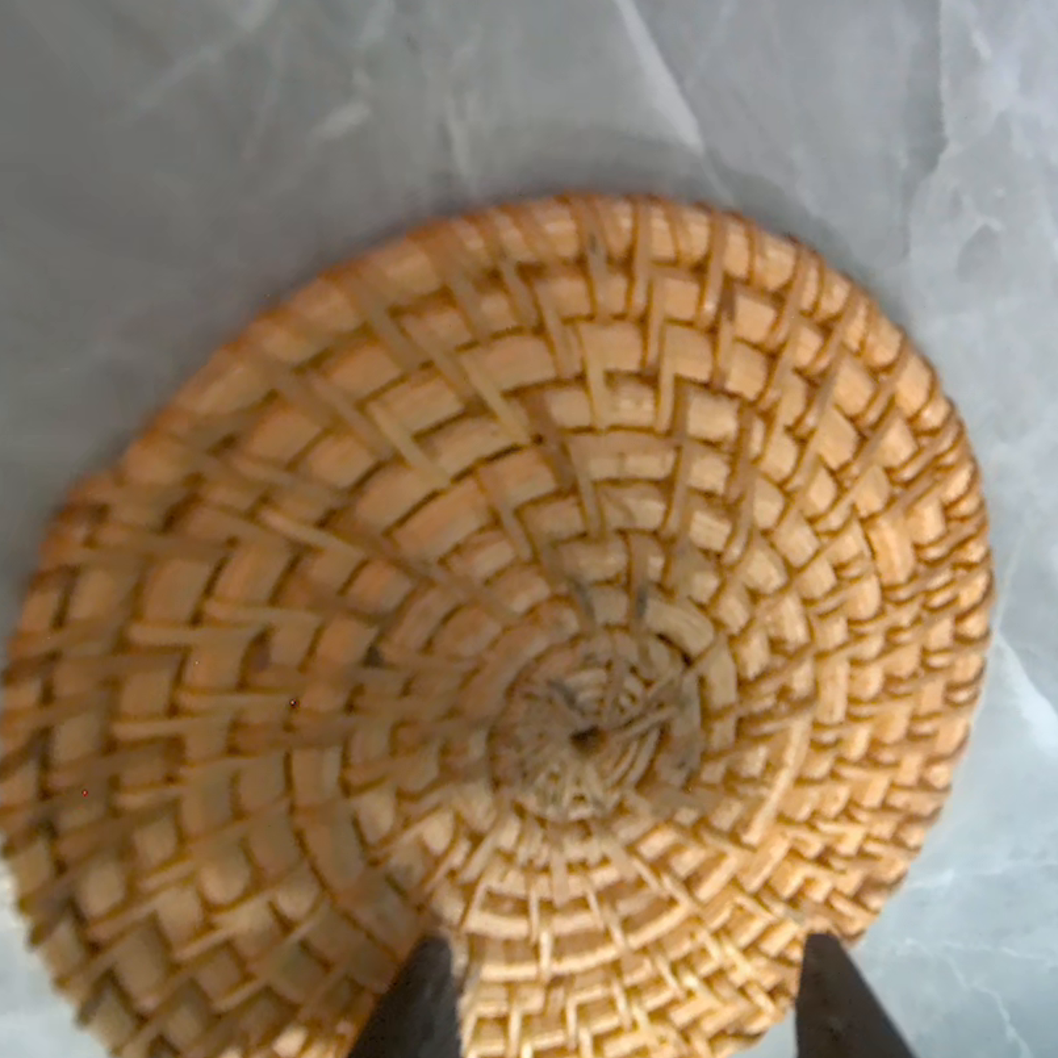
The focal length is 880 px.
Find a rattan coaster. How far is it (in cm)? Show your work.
Pixel: (490, 667)
Endpoints: (112, 1054), (884, 316)
Size in pixels = √((884 − 112)² + (1054 − 316)²) = 1068 px
Real size ≈ 10.4 cm
Depth = focal length × real size / size in pixels = 880 × 10.4 / 1068 = 8.6 cm
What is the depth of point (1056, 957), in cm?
15.4
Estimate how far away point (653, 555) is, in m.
0.09
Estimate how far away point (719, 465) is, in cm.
9.3
